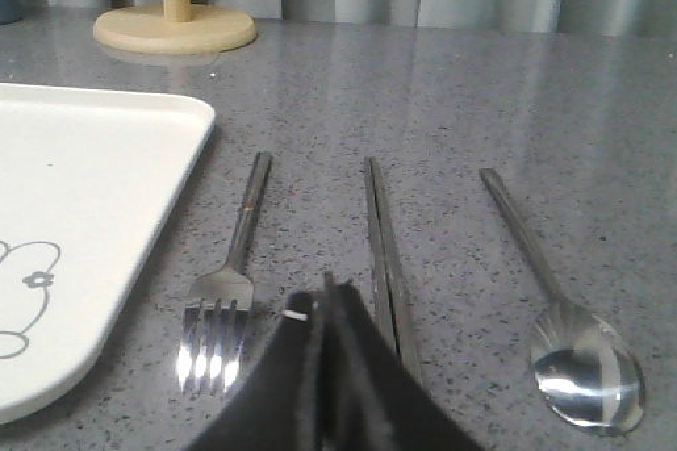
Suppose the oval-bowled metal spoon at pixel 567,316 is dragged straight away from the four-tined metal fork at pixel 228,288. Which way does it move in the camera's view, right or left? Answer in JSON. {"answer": "right"}
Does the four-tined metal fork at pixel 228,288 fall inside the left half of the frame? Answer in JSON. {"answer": "yes"}
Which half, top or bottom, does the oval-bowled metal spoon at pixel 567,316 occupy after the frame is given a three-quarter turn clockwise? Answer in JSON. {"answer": "top"}
